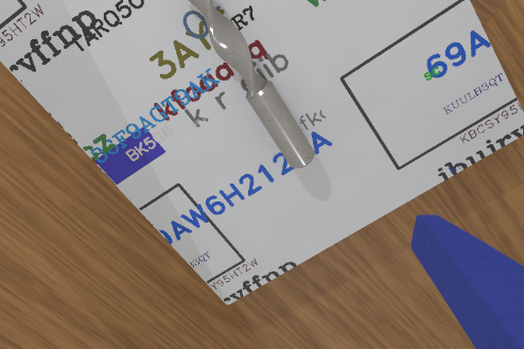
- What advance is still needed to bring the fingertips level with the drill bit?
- approximately 99 mm
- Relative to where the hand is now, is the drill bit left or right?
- right
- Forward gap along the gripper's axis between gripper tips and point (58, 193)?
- approximately 123 mm
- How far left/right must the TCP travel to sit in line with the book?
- left by 10 mm
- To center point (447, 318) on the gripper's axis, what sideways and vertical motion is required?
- right by 142 mm / down by 145 mm
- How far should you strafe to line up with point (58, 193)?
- left by 58 mm
